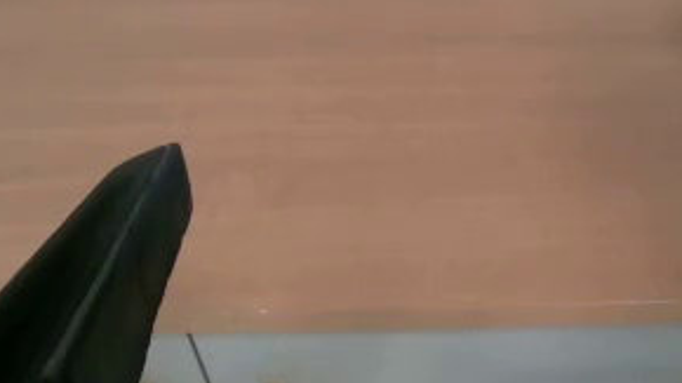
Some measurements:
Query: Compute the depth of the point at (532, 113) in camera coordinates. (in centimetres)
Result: 51.2 cm
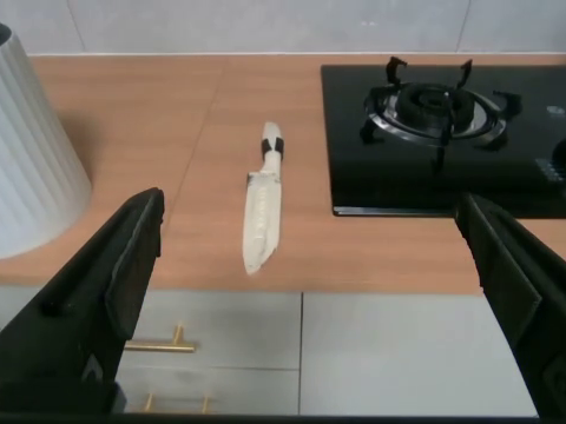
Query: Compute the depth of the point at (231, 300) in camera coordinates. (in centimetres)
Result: 45.7 cm
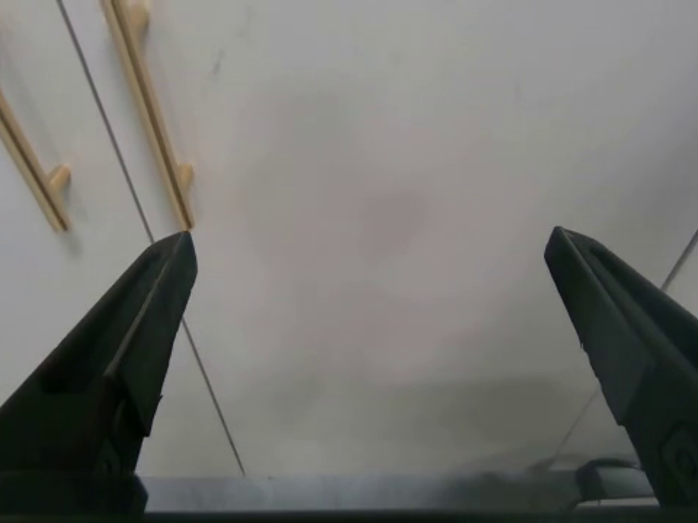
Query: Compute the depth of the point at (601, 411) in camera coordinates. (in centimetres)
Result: 52.9 cm
